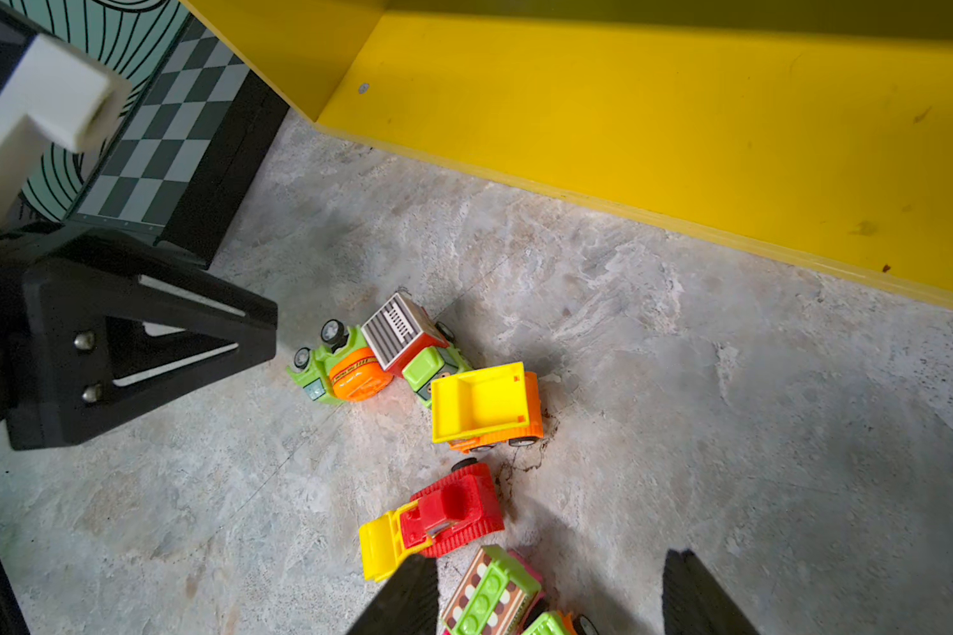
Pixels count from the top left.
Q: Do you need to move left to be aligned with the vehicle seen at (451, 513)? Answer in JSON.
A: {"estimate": true}
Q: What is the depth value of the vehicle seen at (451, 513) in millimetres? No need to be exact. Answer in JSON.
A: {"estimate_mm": 172}
